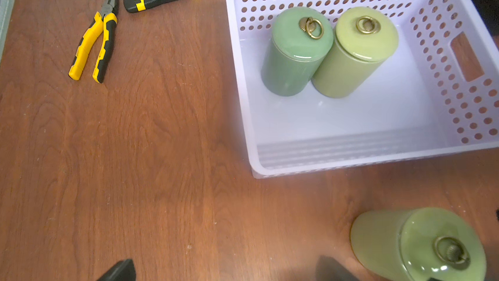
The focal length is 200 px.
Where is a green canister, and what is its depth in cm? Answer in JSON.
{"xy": [302, 31], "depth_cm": 24.5}
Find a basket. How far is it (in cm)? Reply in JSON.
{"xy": [431, 106], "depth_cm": 32.1}
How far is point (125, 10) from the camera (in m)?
0.366
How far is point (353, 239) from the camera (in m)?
0.264
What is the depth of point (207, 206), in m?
0.280
